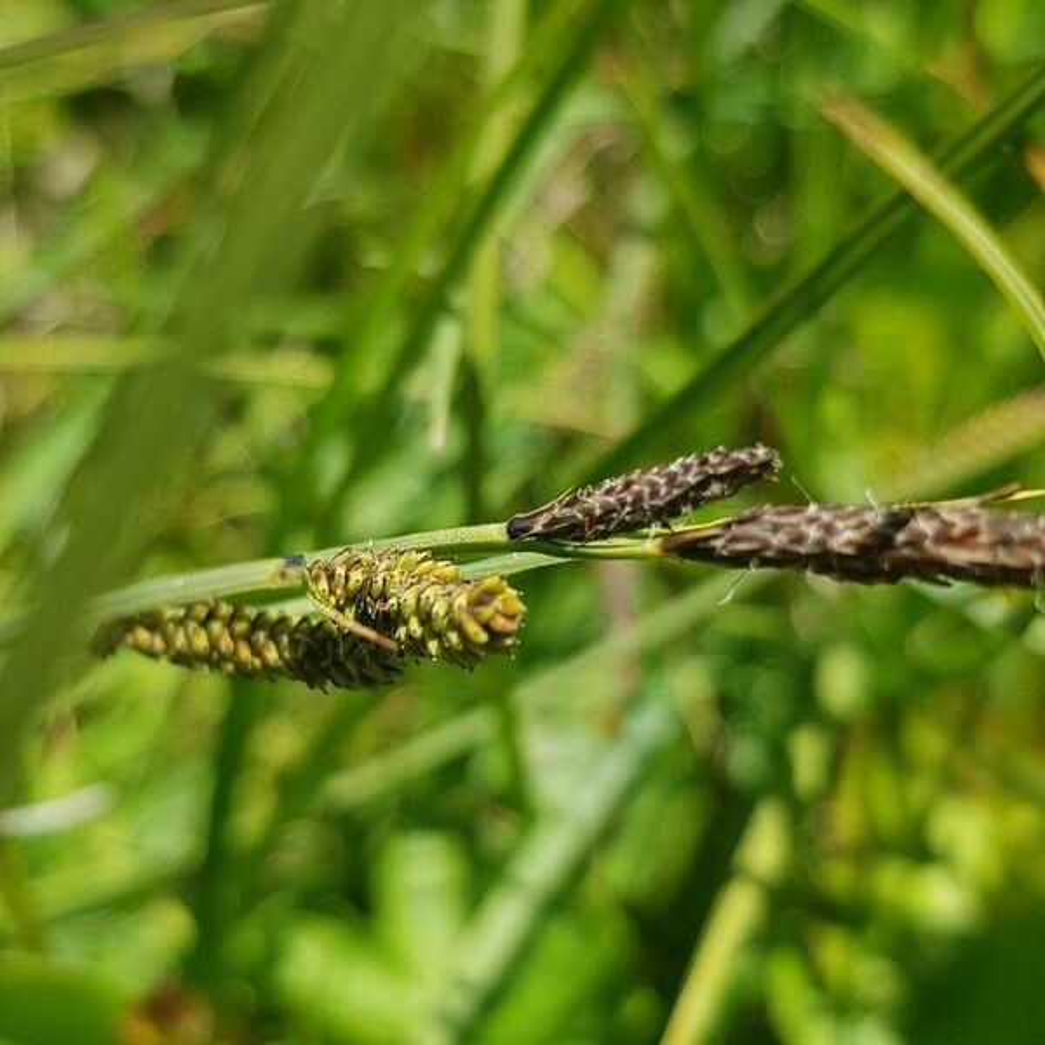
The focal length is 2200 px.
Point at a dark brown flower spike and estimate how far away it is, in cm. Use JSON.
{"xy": [876, 544], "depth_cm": 12.3}
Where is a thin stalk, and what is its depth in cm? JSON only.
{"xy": [730, 925], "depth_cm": 20.9}
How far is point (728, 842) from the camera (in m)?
0.224
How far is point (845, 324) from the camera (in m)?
0.238
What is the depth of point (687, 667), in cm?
22.9
